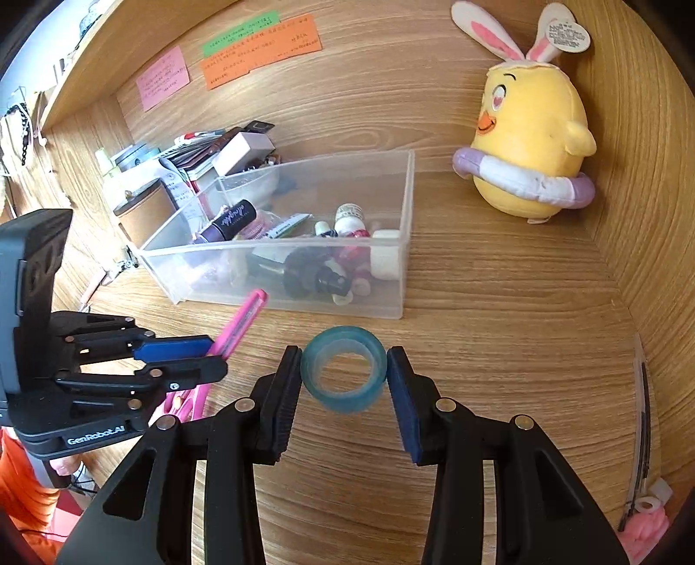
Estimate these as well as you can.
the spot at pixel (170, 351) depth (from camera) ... 6 inches
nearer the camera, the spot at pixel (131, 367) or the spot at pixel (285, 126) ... The spot at pixel (131, 367)
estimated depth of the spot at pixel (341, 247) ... 6 inches
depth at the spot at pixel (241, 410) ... 3 inches
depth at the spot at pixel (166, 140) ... 16 inches
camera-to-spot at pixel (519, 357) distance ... 6 inches
